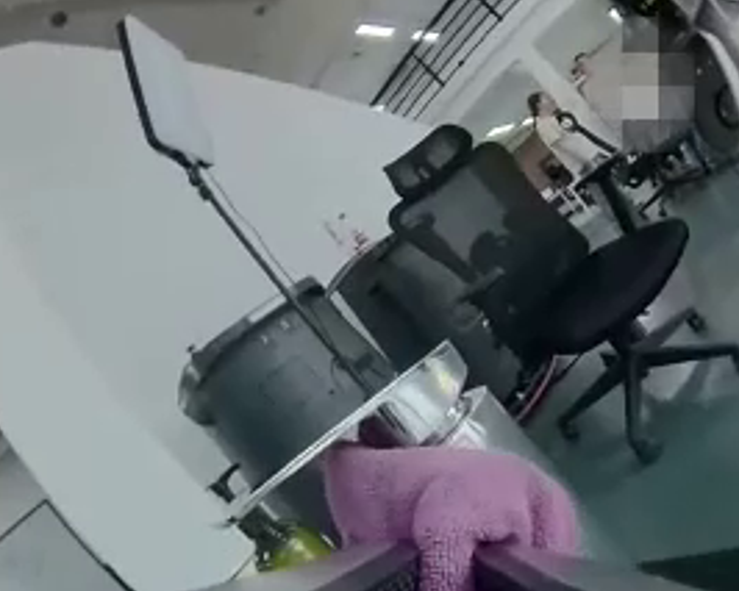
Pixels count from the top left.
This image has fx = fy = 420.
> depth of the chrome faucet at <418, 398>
About 0.135 meters.
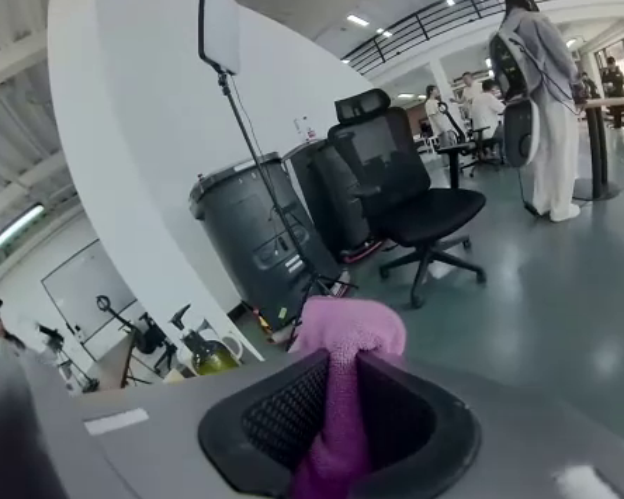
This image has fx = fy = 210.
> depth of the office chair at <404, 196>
About 1.126 meters.
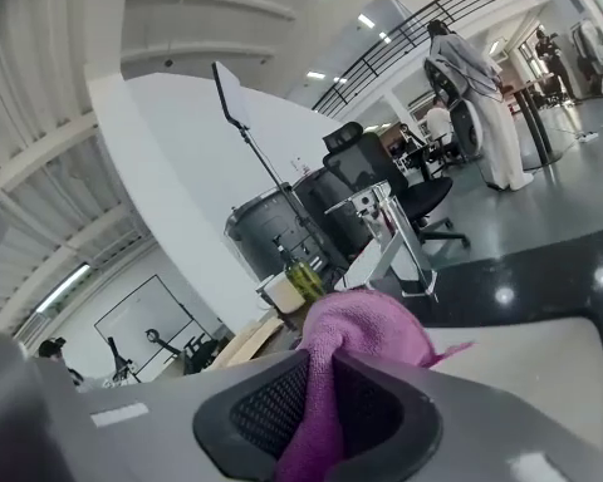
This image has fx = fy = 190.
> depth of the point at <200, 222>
About 0.916 meters.
